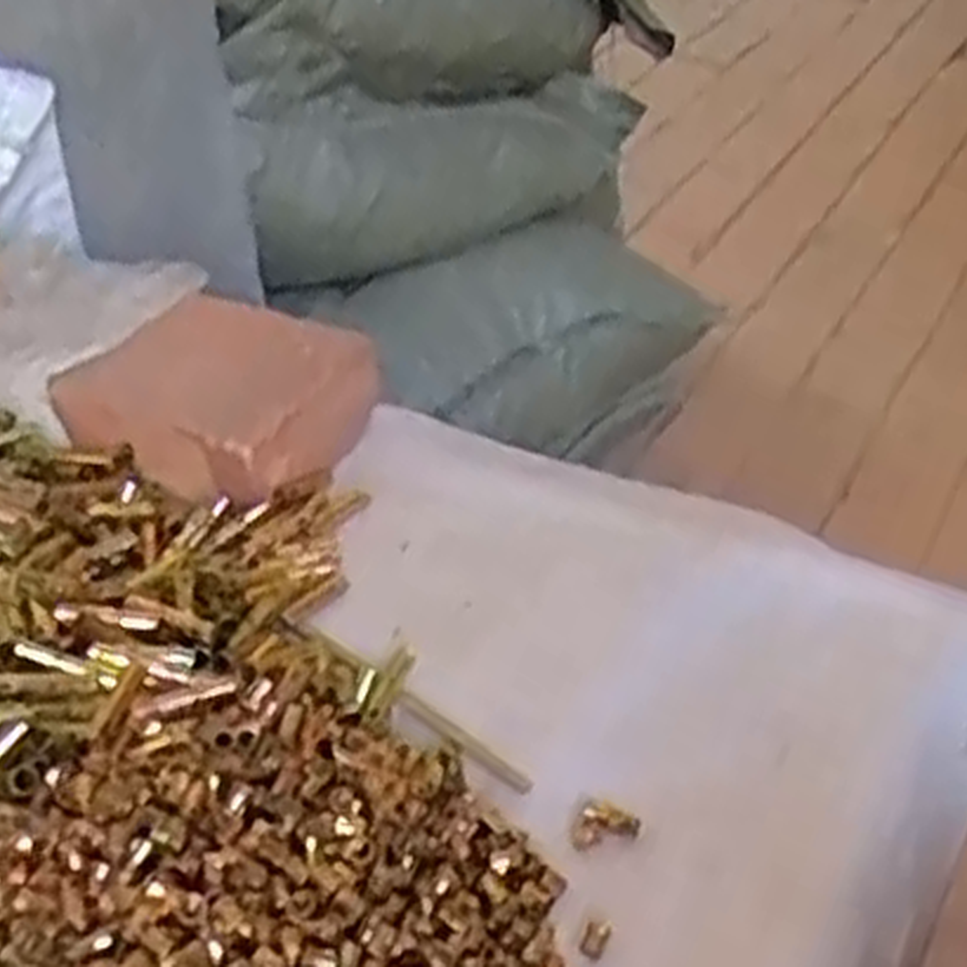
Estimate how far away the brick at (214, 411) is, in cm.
72.1
